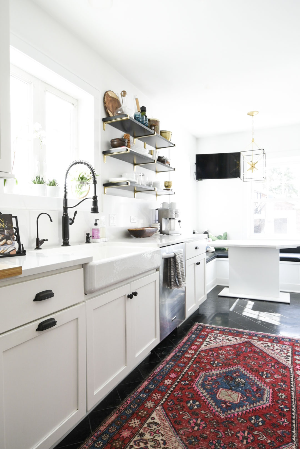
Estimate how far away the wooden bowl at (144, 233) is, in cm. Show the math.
Opposite edges: (128, 231), (157, 229)
Physical size ≈ 30.9 cm
Size in pixels = √((157 − 128)² + (231 − 229)²) = 29 px
Focal length ≈ 290 px
Distance from the camera = focal length × physical size / size in pixels = 290 × 30.9 / 29 = 309.0 cm
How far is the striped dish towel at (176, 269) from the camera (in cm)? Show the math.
Opposite edges: (175, 251), (178, 288)
Physical size ≈ 31.6 cm
Size in pixels = √((178 − 175)² + (288 − 251)²) = 37 px
Distance from the camera = focal length × physical size / size in pixels = 290 × 31.6 / 37 = 247.7 cm
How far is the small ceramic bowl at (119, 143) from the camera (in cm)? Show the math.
Opposite edges: (110, 143), (127, 141)
Physical size ≈ 16.5 cm
Size in pixels = √((127 − 110)² + (143 − 141)²) = 17 px
Distance from the camera = focal length × physical size / size in pixels = 290 × 16.5 / 17 = 281.5 cm
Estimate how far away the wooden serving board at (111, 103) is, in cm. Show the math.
Opposite edges: (106, 91), (113, 115)
Physical size ≈ 25.5 cm
Size in pixels = √((113 − 106)² + (115 − 91)²) = 25 px
Distance from the camera = focal length × physical size / size in pixels = 290 × 25.5 / 25 = 295.8 cm
